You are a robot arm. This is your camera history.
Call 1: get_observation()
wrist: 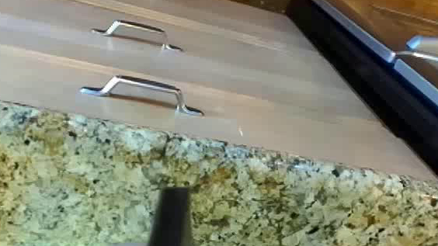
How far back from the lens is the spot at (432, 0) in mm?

Approximately 1464 millimetres.

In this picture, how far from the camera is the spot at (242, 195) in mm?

Somewhere near 554 millimetres.

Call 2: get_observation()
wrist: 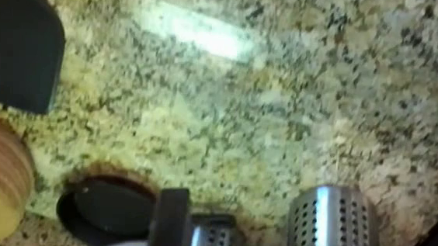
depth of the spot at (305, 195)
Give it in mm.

Somewhere near 752 millimetres.

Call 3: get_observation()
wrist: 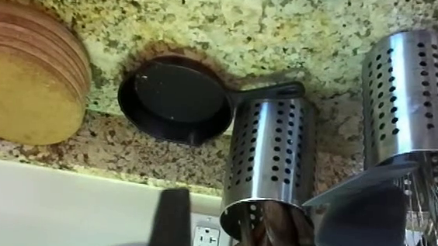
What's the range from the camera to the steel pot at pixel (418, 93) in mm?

The steel pot at pixel (418, 93) sits about 604 millimetres away.

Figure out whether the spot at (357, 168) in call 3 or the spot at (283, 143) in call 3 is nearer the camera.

That would be the spot at (283, 143) in call 3.

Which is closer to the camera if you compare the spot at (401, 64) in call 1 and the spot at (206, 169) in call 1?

The nearer one is the spot at (206, 169) in call 1.

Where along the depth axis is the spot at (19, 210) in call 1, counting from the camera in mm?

Roughly 521 millimetres from the viewpoint.

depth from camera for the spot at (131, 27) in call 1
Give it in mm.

I'd say 868 millimetres.

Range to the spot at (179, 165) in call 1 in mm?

Maybe 529 millimetres.

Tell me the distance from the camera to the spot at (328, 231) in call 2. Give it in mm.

About 686 millimetres from the camera.

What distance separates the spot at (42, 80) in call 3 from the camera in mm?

Depth: 703 millimetres.

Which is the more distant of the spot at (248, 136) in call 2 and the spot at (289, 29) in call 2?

My answer is the spot at (248, 136) in call 2.

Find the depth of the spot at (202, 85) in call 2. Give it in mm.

The spot at (202, 85) in call 2 sits about 673 millimetres away.

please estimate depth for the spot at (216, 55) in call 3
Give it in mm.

Maybe 746 millimetres.

